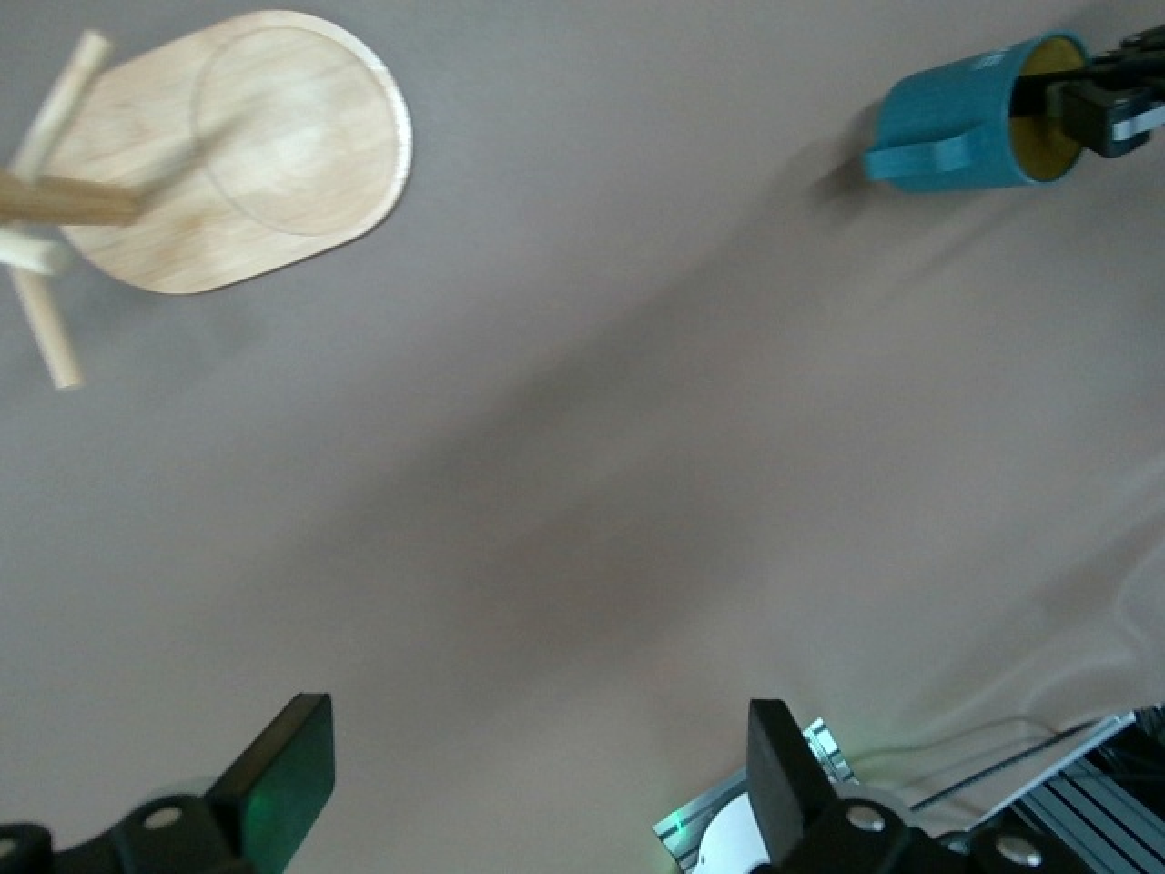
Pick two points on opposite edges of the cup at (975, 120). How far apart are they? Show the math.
Physical size: about 7.7 cm
Opposite edges: (971, 59), (980, 188)
Size in pixels = sqrt((980 - 971)^2 + (188 - 59)^2) = 129 px
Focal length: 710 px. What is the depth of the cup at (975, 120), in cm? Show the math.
Depth = focal length * physical size / size in pixels = 710 * 7.7 / 129 = 42.4 cm
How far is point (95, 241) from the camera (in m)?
0.43
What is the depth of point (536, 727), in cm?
61.1
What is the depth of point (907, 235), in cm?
55.1
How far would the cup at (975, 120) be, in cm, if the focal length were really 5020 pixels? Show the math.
Depth = focal length * physical size / size in pixels = 5020 * 7.7 / 129 = 299.6 cm
